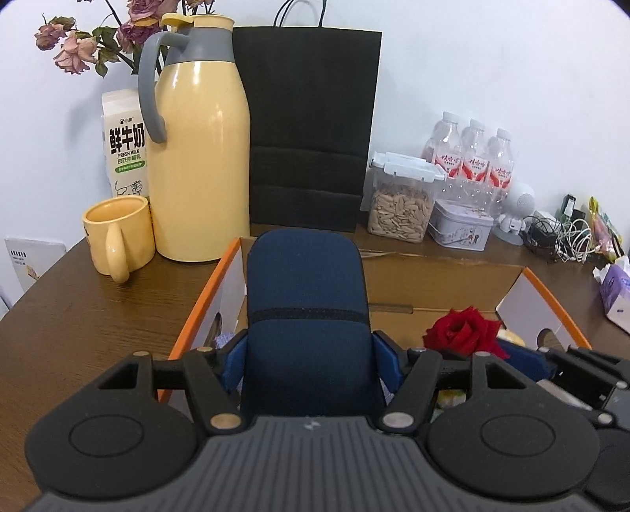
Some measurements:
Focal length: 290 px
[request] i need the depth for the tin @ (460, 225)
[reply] I'd say 453 mm.
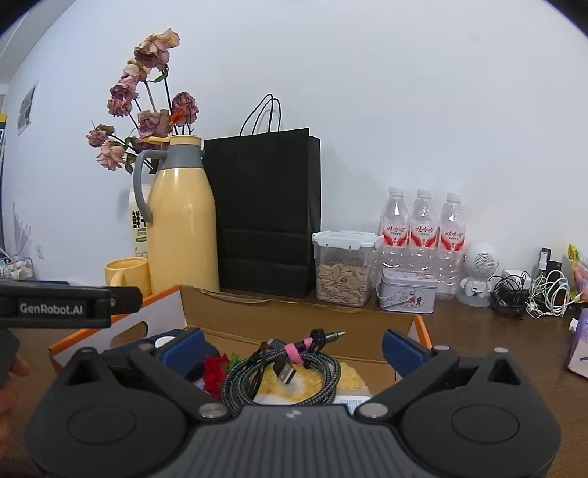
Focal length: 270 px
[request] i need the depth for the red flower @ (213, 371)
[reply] I'd say 204 mm.
